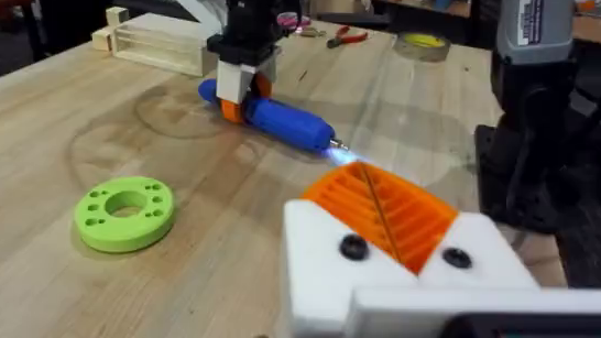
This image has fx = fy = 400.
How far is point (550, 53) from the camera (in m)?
0.369
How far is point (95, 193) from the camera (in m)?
0.386
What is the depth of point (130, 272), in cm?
33.6
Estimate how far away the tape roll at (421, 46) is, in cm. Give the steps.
True span ~ 10.0 cm
Edges: (396, 41), (447, 52)
Span in pixels = sqrt((447 - 396)**2 + (52 - 41)**2) = 52 px
Distance from the camera = focal length * true span / span in pixels = 400 * 10.0 / 52 = 76.9 cm
